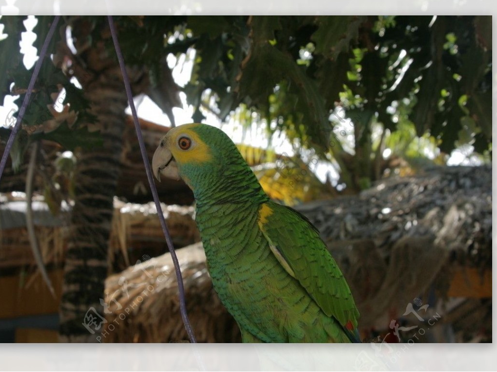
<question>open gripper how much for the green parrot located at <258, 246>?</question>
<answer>10.3 centimeters.</answer>
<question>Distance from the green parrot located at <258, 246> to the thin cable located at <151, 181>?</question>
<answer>12.1 centimeters.</answer>
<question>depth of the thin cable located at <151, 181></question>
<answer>72.6 centimeters.</answer>
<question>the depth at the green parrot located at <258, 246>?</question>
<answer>76.7 centimeters.</answer>
